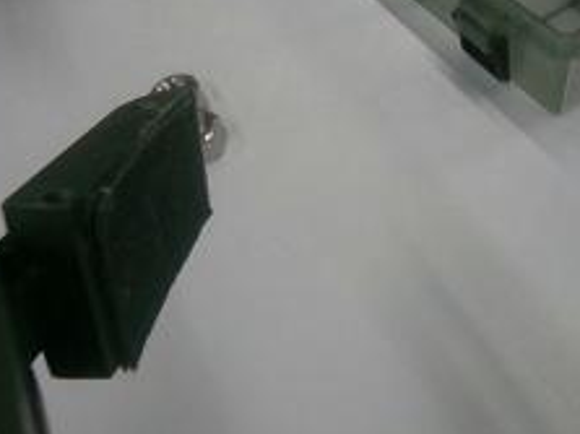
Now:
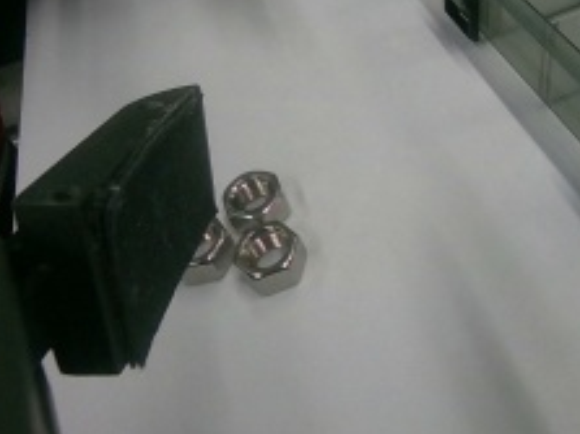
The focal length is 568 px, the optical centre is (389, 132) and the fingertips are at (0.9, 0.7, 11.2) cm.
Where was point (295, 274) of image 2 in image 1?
[218, 149]
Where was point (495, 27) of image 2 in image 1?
out of view
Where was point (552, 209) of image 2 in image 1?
[424, 73]
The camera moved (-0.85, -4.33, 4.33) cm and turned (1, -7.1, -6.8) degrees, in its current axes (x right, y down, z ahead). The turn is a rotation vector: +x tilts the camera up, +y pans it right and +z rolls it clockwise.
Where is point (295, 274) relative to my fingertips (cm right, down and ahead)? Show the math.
In image 1: (218, 149)
Lens distortion: small
With the camera's turn undone = (218, 149) rotated by (-1, 7.1, 6.8) degrees = (291, 143)
Parallax in y = 143 - 274 = -131 px
Pixels from centre = 143 - 132 = 11 px
Depth = (focal length * move down - pixels from centre * move ahead) / parallax = (568 * (-4.33) - 11 * 4.33) / (-131) = (-2459.44 - 47.63) / (-131) = -2507.07 / (-131) = 19.1 cm
Right of the camera = (x - centre x) * depth / focal length = (295 - 389) * 19.1 / 568 = -3.2 cm
Down from the camera = (y - centre y) * depth / focal length = (274 - 132) * 19.1 / 568 = 4.8 cm
From the fingertips = (right, down, depth) - fingertips = (-3.2, 4.8, 19.1) - (0.9, 0.7, 11.2) = (-4.1, 4.1, 7.9) cm
Between the fingers? no
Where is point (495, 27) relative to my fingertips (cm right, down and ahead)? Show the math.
In image 1: out of view, so can't triangulate
Estimated depth: about 24.1 cm
Right of the camera = (x - centre x) * depth / focal length = (495 - 389) * 24.1 / 568 = 4.5 cm
Down from the camera = (y - centre y) * depth / focal length = (27 - 132) * 24.1 / 568 = -4.5 cm
From the fingertips = (right, down, depth) - fingertips = (4.5, -4.5, 24.1) - (0.9, 0.7, 11.2) = (3.6, -5.2, 12.9) cm
Between the fingers? no
